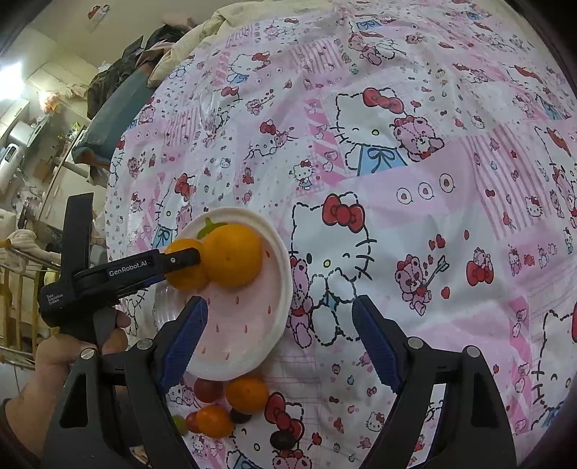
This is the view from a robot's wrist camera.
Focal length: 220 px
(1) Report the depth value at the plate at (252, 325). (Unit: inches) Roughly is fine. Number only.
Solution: 9
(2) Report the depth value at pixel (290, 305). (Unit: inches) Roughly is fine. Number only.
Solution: 7
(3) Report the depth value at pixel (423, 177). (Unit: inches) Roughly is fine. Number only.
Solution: 7
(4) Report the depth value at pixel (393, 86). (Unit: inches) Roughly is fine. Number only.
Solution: 8
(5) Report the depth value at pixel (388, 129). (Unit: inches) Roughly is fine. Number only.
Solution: 8
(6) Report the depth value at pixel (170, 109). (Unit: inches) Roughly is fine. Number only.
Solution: 17
